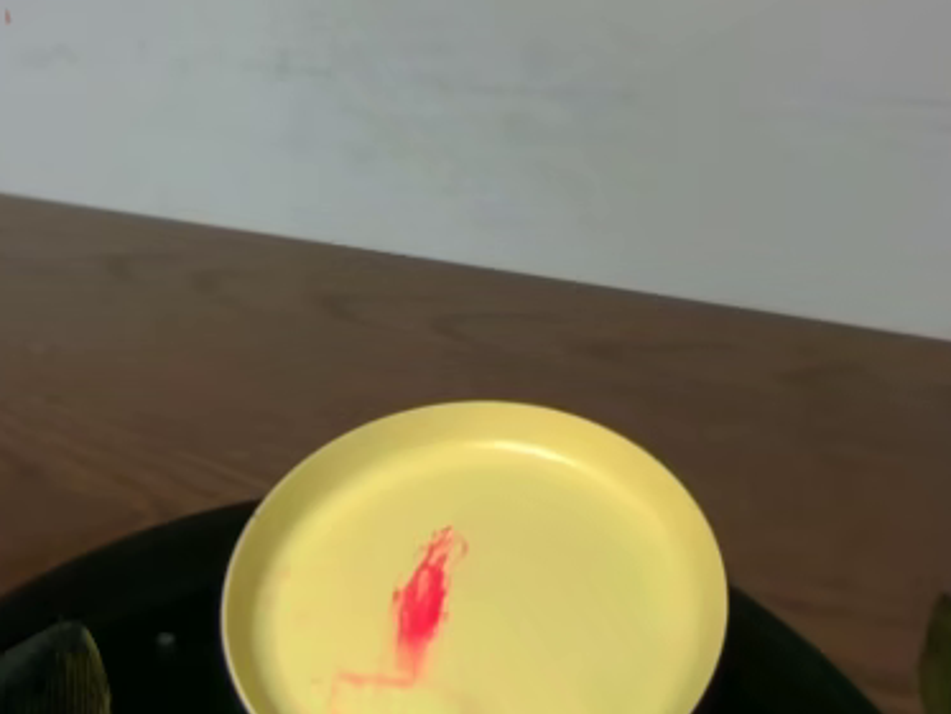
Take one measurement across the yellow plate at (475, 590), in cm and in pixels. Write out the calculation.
Real size ~ 17.9 cm
Edge pixels: (223, 612), (725, 612)
Apparent size = 725 - 223 = 502 px
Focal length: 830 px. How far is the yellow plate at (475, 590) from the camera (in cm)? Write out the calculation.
Distance from the camera = focal length * real size / apparent size = 830 * 17.9 / 502 = 29.6 cm
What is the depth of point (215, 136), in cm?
68.6
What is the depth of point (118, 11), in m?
0.664
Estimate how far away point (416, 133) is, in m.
0.623
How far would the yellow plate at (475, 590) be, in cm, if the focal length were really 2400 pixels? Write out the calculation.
Distance from the camera = focal length * real size / apparent size = 2400 * 17.9 / 502 = 85.6 cm
